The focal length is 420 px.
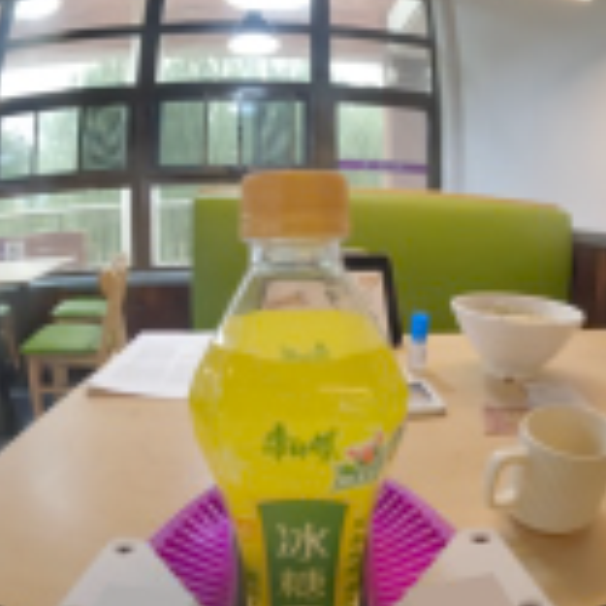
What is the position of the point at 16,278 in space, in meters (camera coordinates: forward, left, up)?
(1.608, 1.304, 0.119)

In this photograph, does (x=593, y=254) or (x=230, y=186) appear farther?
(x=230, y=186)

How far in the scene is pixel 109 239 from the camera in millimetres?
2924

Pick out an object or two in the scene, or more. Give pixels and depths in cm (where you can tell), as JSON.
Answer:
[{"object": "wooden table", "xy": [99, 462], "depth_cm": 33.5}, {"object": "white bowl", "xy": [511, 341], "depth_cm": 49.5}, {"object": "green bench seat", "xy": [414, 249], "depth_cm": 128.8}, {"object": "white cup", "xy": [559, 467], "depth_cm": 22.2}, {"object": "yellow drink bottle", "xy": [298, 429]}]

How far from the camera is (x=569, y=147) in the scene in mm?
1604

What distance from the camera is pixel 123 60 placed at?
8.737 feet

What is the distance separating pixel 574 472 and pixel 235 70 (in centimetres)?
334.7

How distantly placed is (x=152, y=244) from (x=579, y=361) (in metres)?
2.965

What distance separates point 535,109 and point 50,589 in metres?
2.490

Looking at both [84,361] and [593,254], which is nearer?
[593,254]

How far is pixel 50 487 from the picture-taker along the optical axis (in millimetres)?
284

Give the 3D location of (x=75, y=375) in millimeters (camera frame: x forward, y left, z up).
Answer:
(2431, 1474, -462)

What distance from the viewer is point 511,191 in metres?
2.204

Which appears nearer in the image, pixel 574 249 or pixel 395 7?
pixel 574 249

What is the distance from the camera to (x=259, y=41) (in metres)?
2.200

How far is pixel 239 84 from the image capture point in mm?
2902

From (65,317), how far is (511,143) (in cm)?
288.1

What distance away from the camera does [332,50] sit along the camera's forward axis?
9.673ft
